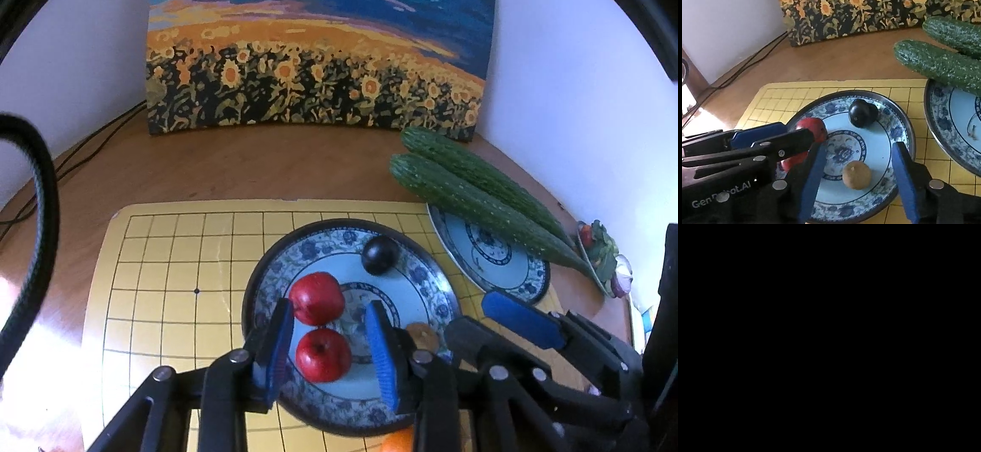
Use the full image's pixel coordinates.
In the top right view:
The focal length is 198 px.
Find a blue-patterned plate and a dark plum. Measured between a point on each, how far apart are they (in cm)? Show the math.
Blue-patterned plate: at (888, 120), depth ≈ 19.5 cm
Dark plum: at (861, 113), depth ≈ 19.5 cm
Offset in the image plane ≈ 2.8 cm
Depth offset = 19.5 − 19.5 = 0.0 cm
Distance = √(offset in the image plane² + depth offset²) = √(2.8² + 0.0²) = 2.8 cm
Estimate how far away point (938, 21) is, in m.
0.210
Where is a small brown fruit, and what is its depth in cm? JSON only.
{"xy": [856, 174], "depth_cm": 14.7}
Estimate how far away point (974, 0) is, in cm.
26.8
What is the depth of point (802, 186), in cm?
7.7
